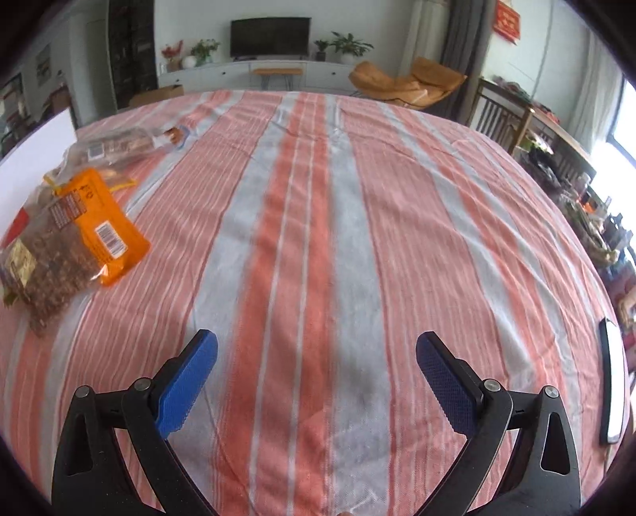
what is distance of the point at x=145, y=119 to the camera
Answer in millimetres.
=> Approx. 335 millimetres.
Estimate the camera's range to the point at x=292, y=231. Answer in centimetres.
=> Approx. 16.6 centimetres.
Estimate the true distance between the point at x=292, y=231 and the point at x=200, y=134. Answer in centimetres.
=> Approx. 22.6 centimetres.
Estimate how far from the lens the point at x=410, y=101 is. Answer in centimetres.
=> Approx. 132.0 centimetres.
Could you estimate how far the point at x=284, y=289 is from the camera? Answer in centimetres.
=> Approx. 13.6 centimetres.
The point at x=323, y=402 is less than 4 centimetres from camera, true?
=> No.
